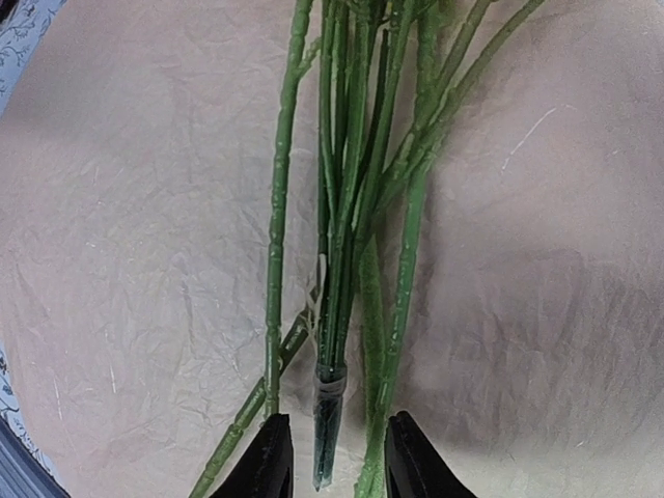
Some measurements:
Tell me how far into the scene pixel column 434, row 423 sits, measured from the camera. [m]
0.109m

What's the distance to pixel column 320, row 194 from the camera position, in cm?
11.7cm

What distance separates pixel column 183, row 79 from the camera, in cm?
13.6cm

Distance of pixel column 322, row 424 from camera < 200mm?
yes

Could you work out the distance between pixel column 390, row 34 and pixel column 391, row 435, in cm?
12.4cm

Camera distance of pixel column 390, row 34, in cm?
10.3cm

